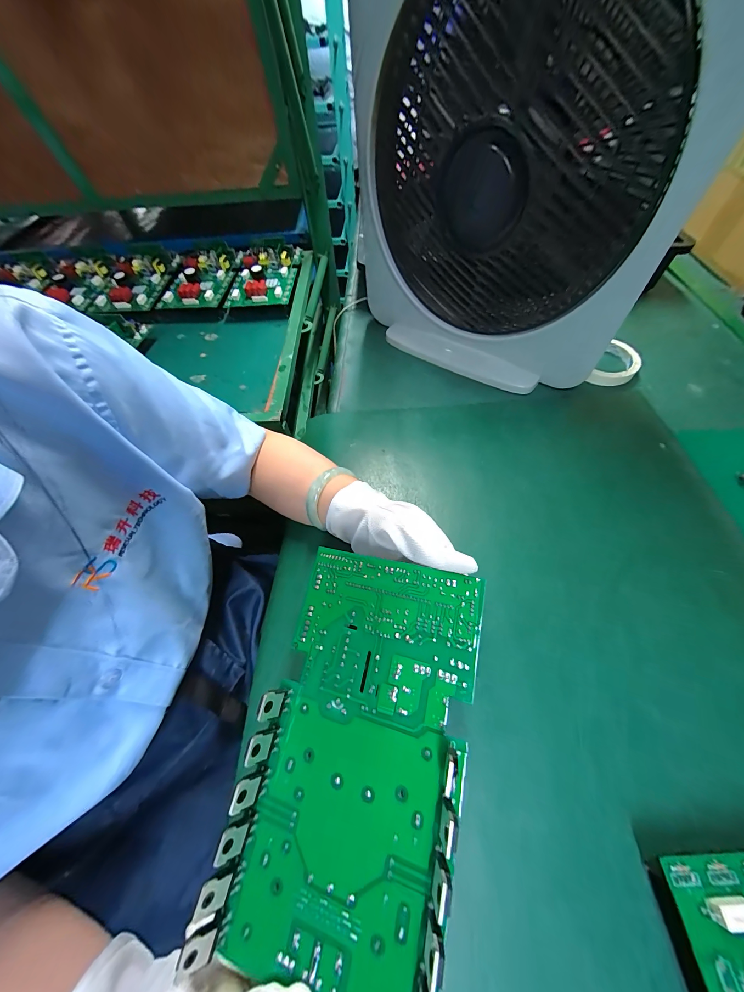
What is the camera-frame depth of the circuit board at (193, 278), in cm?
64.8
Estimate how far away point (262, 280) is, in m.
0.612
